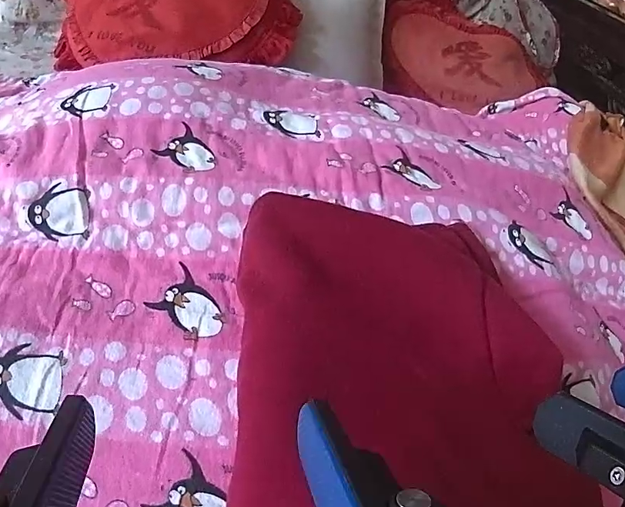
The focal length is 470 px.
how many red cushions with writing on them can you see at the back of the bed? two
Where along the depth axis is the spot at 123,162, counting from the camera? The depth is 0.35 m.
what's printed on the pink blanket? it has cartoon penguins, little fish and pale round dots printed on it.
Tell me the distance from the viewpoint to the pink penguin blanket at 46,271. Estimated at 0.29 m.
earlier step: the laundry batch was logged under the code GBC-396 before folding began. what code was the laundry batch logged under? the laundry batch was logged under GBC-396.
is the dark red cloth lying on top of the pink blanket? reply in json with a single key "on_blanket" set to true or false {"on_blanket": true}
